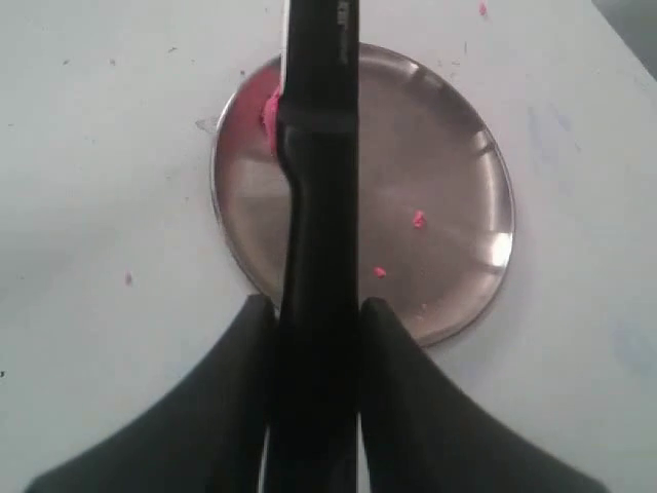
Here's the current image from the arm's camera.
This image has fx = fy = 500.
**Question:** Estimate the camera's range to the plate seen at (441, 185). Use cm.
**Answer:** about 44.3 cm

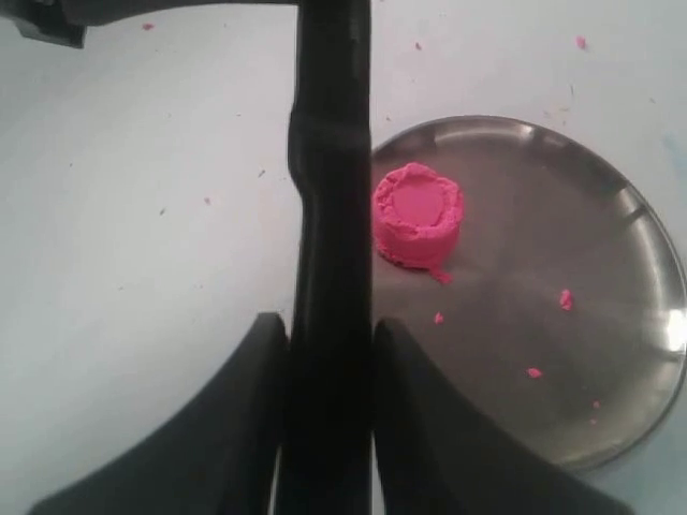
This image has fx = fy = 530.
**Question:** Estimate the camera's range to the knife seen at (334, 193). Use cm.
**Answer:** about 12.4 cm

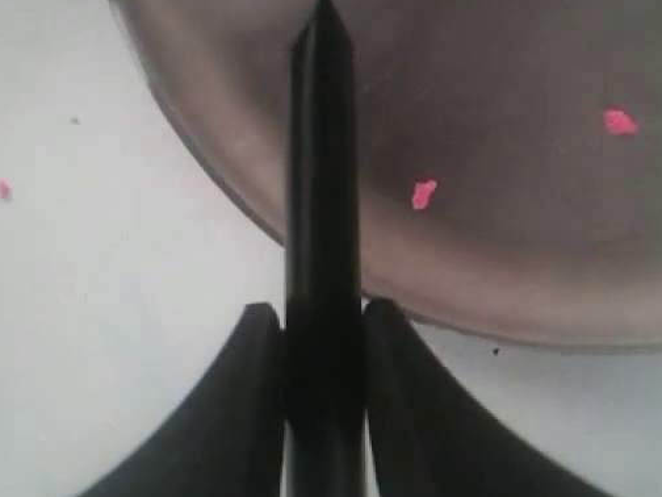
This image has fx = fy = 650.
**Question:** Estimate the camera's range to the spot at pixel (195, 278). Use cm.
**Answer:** about 19.7 cm

